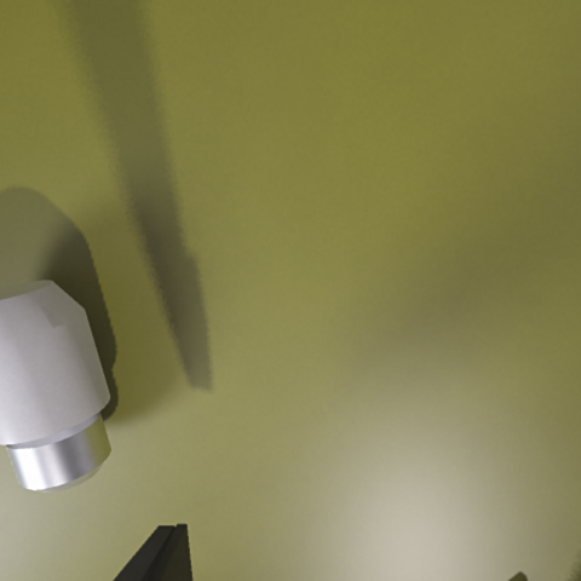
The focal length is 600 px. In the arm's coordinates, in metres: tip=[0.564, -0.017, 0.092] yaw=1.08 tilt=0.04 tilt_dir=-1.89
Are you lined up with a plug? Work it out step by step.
Plug: at (35, 383)
Where the gripper would land: (425, 471)
Error right in the image: about -0.071 m
Error up in the image: about 0.030 m
Image right, in the arm's axes = (cos(yaw), sin(yaw)) = (cos(1.08), sin(1.08)) = (0.471, 0.882)
Image up, in the arm's axes = (-sin(yaw), cos(yaw)) = (-0.882, 0.471)
Move = error right * image right + error up * image up = -0.071 * (0.471, 0.882) + 0.030 * (-0.882, 0.471) = (-0.060, -0.048) m
Goal = tip + move = (0.564, -0.017) + (-0.060, -0.048) = (0.504, -0.065) m
Length of the move = sqrt((-0.060)^2 + (-0.048)^2) = 0.077 m
Lined up (within 0.02 m)? 0.077 >= 0.02, so no
